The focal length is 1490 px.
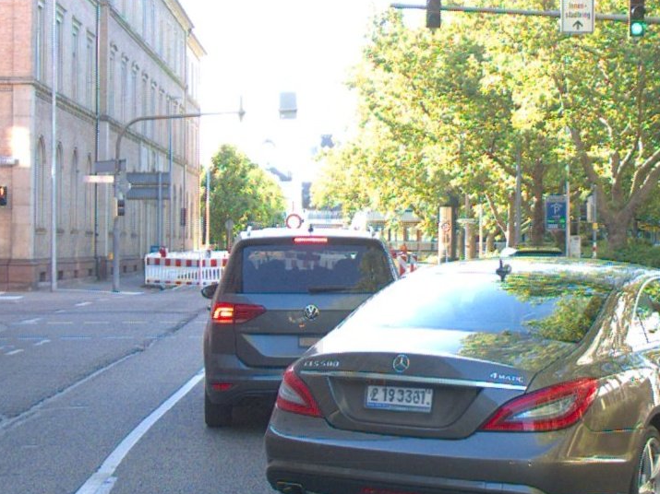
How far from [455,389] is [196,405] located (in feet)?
25.3

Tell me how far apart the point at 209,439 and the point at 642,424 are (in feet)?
17.4

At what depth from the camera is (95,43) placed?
5598 cm

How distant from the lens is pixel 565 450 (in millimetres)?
6633

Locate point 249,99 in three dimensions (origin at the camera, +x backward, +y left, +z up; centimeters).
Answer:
(-4828, 260, 458)

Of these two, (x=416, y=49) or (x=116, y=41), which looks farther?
(x=416, y=49)

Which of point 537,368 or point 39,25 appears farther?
point 39,25

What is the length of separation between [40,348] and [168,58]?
189 feet

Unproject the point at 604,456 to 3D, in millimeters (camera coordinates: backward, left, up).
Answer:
(-6751, -1247, -909)

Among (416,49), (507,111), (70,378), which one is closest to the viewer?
(70,378)

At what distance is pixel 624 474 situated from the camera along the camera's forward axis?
6.83 meters

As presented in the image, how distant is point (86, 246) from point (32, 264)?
9.87 metres

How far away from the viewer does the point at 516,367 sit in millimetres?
6708

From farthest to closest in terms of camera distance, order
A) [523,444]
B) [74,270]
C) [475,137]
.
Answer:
[475,137]
[74,270]
[523,444]

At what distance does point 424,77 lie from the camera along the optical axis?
2826 inches

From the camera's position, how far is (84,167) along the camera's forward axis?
53.8 meters

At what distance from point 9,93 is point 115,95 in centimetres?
1531

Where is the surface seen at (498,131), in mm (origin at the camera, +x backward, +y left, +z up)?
(-65928, -7459, 4890)

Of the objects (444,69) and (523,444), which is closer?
(523,444)

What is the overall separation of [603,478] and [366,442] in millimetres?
1106

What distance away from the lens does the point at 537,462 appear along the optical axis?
6490 mm

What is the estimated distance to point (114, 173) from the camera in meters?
59.4

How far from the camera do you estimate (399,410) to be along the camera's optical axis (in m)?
6.89
